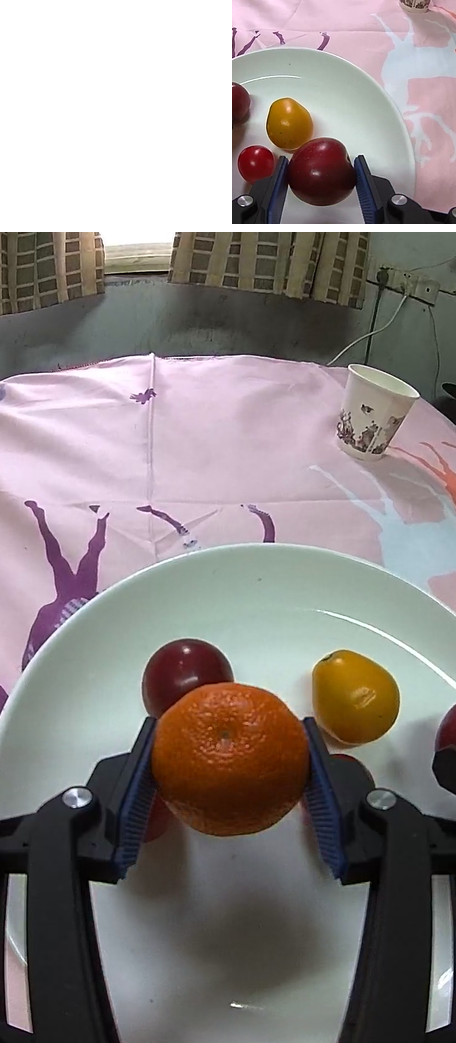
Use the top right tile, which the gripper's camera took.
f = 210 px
how far away is the dark red plum-like fruit at pixel <232, 100> from the camera in this shot
It's roughly 18.1 cm from the lens.

Can I get the width of the dark red plum at pixel <320, 174>?
The dark red plum at pixel <320, 174>: about 3.7 cm.

